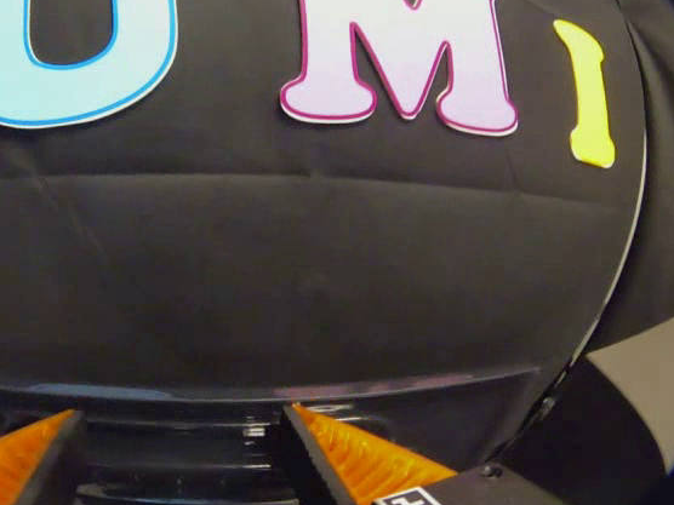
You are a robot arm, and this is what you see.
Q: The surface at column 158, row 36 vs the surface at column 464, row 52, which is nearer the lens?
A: The surface at column 158, row 36.
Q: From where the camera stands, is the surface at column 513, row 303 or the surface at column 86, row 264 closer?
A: The surface at column 86, row 264.
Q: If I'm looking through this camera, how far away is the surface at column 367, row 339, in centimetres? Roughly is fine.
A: Roughly 56cm.
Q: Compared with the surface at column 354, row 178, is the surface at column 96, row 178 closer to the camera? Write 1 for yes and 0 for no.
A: 1
